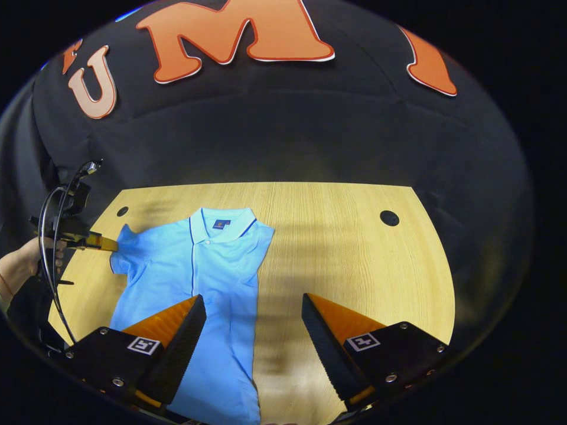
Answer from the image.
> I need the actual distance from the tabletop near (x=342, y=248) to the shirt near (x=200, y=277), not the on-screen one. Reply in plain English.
It comes to 30.3cm.
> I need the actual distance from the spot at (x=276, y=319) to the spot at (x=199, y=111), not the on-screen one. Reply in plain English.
It comes to 51.7cm.
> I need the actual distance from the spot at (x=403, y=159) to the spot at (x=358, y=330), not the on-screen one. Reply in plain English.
It comes to 52.7cm.
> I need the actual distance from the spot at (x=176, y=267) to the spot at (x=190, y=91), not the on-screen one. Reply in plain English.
It comes to 45.4cm.
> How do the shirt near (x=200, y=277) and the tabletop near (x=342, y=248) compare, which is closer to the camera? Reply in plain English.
The shirt is nearer the lens.
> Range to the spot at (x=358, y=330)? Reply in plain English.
Roughly 8.5cm from the viewpoint.
